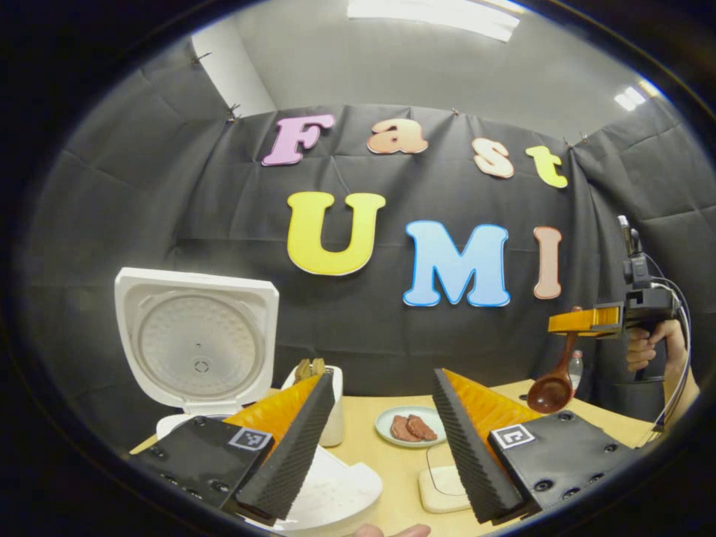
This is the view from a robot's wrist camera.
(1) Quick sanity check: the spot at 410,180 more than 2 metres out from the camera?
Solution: No
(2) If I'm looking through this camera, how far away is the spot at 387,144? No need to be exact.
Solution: 0.88 metres
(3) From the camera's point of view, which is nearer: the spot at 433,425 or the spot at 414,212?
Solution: The spot at 433,425
